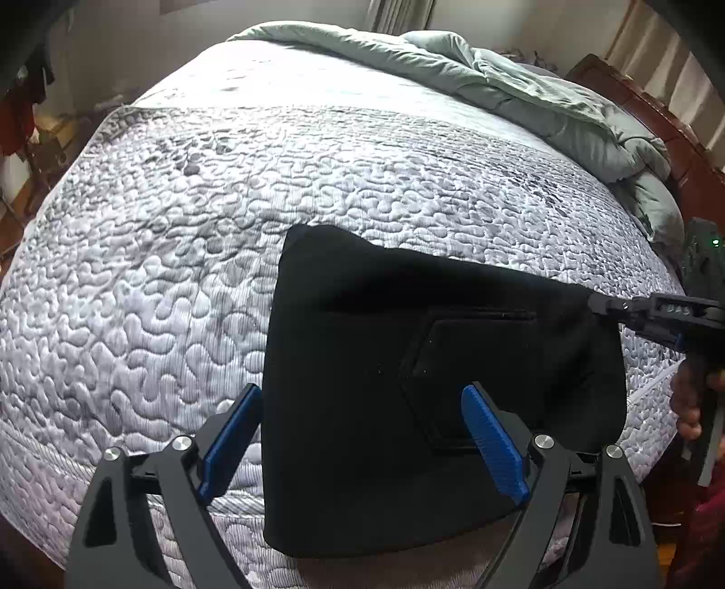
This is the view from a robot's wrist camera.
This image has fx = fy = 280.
Input: Tell me the distance from the viewpoint to the mattress @ (181, 226).
Options: 45.0 cm | 22.8 cm
Output: 22.8 cm
Input: In terms of distance to the camera, which is greater: the surface at (479, 411) or the black pants @ (407, 384)?
Options: the black pants @ (407, 384) | the surface at (479, 411)
Output: the black pants @ (407, 384)
Input: Does the surface at (227, 471) appear closer to the camera than the surface at (311, 183) in this picture?
Options: No | Yes
Output: Yes
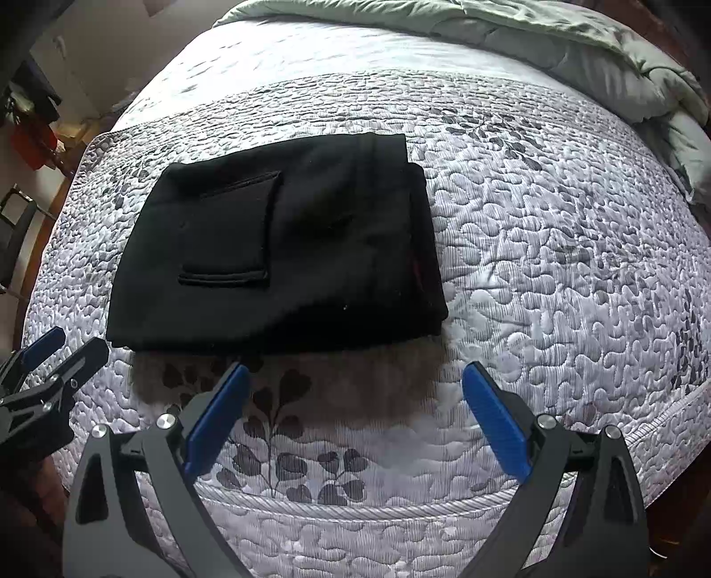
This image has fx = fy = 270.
Input: Tell me the distance from the viewpoint to the surface at (475, 491).
Options: 26.7 cm | 15.3 cm | 46.7 cm
Output: 15.3 cm
Input: In terms of distance to the camera, which is greater: the surface at (242, 88) or the surface at (324, 348)?
Options: the surface at (242, 88) | the surface at (324, 348)
Output: the surface at (242, 88)
Input: Does the surface at (581, 197) appear closer to the camera than the back pocket @ (231, 236) in this picture?
Options: Yes | No
Output: No
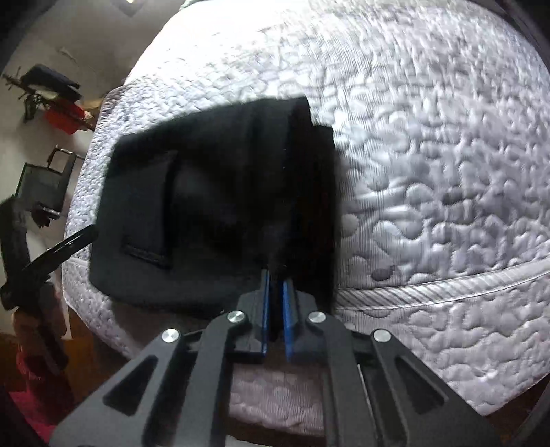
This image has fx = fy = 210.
Input: Tell me the distance from the viewpoint to the surface at (251, 260).
Options: 7.3 cm | 12.9 cm
Output: 12.9 cm
Input: In terms of distance to the camera, which is greater: the surface at (228, 209) or the surface at (270, 84)?
Options: the surface at (228, 209) | the surface at (270, 84)
Output: the surface at (270, 84)
